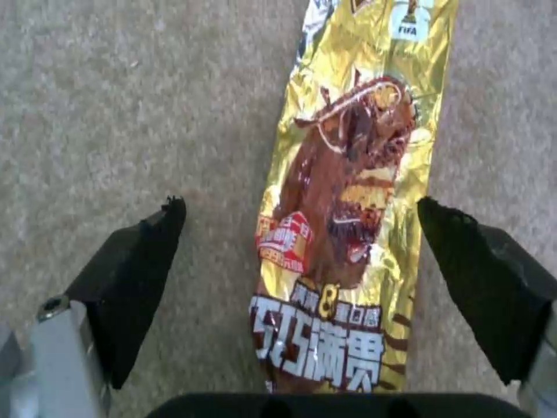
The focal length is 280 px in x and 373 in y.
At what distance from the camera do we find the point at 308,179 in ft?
0.409

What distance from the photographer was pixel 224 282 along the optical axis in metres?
0.123

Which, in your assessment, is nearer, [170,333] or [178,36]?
[170,333]

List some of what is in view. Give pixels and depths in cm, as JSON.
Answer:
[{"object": "gold wrapper", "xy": [348, 221], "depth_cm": 12.4}]

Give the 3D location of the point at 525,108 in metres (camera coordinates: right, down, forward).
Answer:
(0.160, -0.049, 0.184)

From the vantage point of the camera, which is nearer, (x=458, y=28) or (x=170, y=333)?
(x=170, y=333)

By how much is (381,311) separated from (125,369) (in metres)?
0.093

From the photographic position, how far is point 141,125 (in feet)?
0.428

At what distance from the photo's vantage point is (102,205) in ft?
0.390

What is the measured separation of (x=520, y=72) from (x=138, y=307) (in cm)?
24.7

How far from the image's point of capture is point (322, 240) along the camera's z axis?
0.395ft

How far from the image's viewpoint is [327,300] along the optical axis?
11.5cm

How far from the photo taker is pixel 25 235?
110mm

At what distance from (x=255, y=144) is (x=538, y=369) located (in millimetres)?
117

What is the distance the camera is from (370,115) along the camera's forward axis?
0.448 feet

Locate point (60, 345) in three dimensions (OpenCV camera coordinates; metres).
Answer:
(-0.048, 0.022, 0.062)

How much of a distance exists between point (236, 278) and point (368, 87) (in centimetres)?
9.4

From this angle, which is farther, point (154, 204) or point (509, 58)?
point (509, 58)
